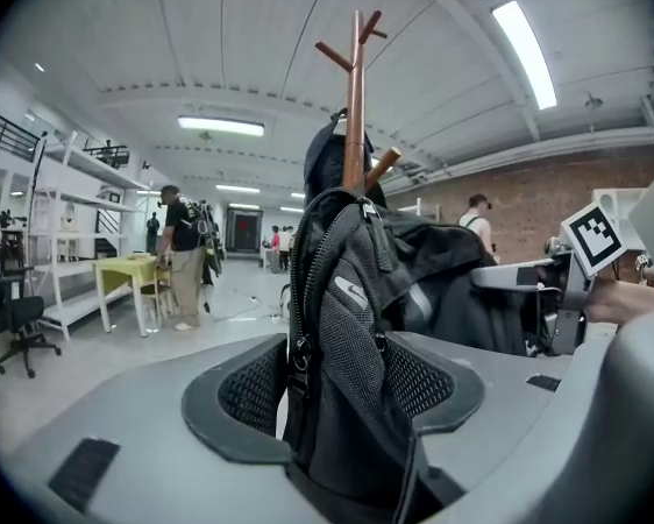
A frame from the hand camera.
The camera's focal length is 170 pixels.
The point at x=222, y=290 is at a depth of 3.15 m.
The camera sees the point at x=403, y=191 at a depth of 4.04 m.
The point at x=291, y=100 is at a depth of 1.79 m.
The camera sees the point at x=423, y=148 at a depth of 2.59 m.
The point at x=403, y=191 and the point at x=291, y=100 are 3.34 m apart.
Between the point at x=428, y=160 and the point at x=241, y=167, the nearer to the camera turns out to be the point at x=428, y=160.
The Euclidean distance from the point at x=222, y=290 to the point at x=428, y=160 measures 4.78 m.
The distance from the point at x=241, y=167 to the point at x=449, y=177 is 4.87 m.
